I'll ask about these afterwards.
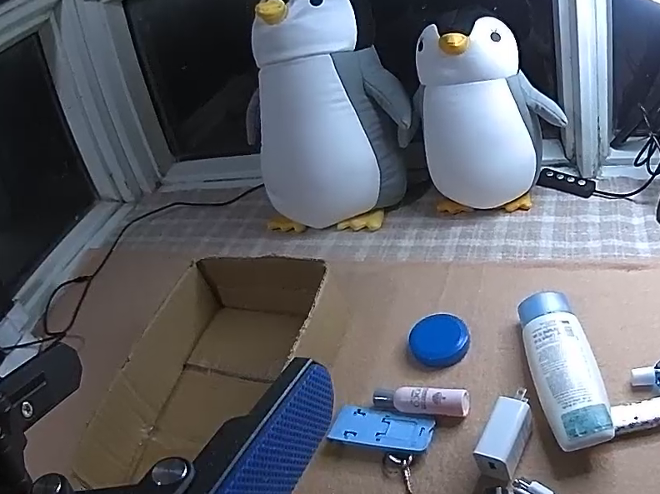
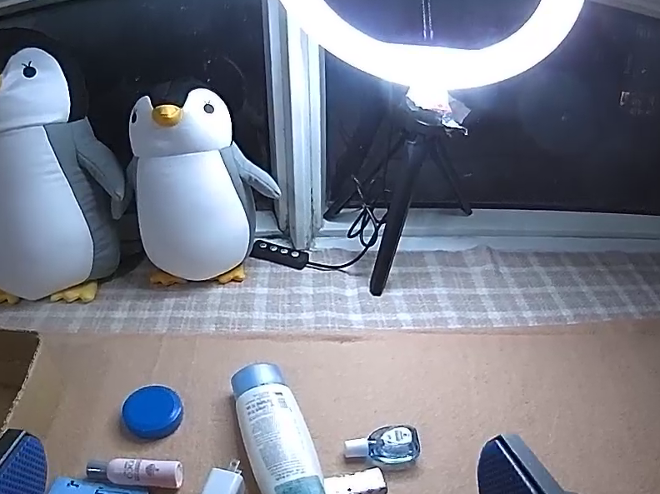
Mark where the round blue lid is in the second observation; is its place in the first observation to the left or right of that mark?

right

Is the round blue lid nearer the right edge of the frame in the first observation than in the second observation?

yes

